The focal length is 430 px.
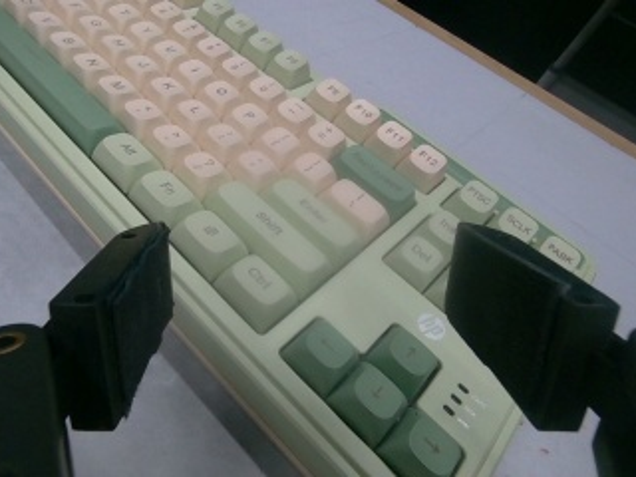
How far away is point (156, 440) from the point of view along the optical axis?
0.122 meters

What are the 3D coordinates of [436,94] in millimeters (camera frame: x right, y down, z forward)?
(89, -110, 338)

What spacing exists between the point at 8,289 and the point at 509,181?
0.277m

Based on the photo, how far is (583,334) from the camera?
0.070 metres

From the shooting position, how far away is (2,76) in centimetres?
16.6

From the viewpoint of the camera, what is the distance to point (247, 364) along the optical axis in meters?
0.126

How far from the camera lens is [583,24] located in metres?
1.390

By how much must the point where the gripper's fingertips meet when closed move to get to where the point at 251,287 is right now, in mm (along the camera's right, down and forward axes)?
(-18, 9, 21)

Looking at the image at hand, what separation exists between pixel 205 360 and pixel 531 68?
1695 millimetres

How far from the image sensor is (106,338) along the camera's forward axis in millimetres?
65

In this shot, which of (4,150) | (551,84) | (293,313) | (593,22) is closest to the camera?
(293,313)

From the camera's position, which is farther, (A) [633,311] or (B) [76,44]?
(A) [633,311]

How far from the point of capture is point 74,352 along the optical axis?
0.064 meters

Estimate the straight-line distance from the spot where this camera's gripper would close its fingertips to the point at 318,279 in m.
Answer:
0.035

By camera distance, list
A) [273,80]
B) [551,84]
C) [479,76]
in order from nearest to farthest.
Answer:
[273,80]
[479,76]
[551,84]

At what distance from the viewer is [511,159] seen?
0.308 m

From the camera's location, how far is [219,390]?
0.453 feet

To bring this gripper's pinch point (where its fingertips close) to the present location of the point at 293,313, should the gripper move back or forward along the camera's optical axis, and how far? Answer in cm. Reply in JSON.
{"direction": "forward", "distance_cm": 2.7}

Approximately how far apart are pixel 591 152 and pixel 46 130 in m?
0.374

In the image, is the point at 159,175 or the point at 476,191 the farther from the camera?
the point at 476,191

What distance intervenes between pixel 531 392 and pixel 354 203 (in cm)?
10.5

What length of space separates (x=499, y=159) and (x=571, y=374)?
256 millimetres

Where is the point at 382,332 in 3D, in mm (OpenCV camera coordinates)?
(21, 31, 146)

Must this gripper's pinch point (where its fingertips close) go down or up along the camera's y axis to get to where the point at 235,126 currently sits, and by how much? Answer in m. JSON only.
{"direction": "up", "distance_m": 0.055}

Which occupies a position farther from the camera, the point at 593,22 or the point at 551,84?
the point at 551,84

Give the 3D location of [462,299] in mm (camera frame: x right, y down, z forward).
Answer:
(30, 13, 94)

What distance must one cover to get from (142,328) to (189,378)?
0.216 ft
